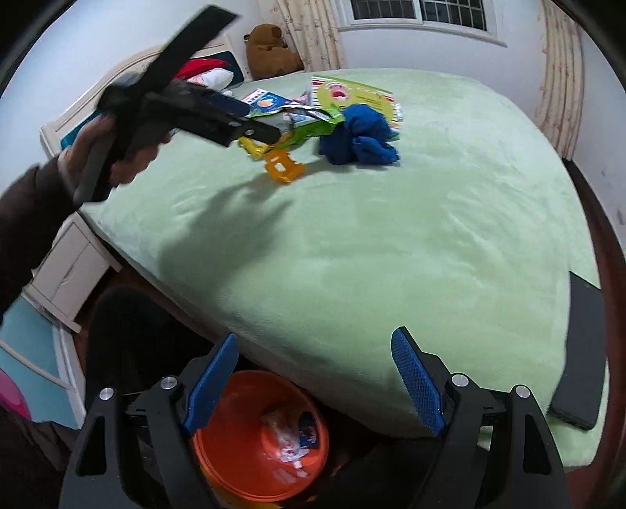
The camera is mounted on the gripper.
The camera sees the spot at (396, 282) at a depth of 16.1cm.
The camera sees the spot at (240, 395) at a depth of 43.9cm.
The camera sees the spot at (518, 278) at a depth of 13.8cm.
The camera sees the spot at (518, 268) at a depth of 14.4cm.
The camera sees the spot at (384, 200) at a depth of 21.7cm.
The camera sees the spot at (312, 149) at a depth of 32.5cm.
